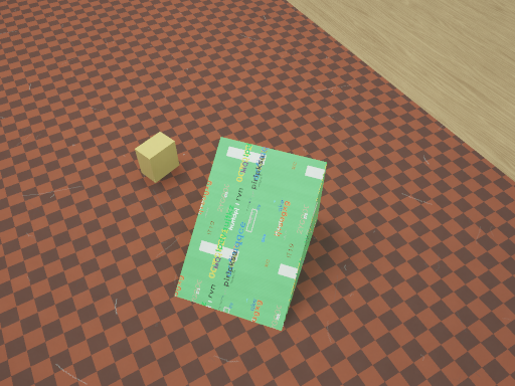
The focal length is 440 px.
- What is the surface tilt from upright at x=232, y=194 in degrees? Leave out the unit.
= 56
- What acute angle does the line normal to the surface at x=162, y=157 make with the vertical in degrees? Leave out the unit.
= 89
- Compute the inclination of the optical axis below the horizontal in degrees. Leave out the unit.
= 50
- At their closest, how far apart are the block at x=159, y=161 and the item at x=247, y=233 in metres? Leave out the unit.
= 0.05
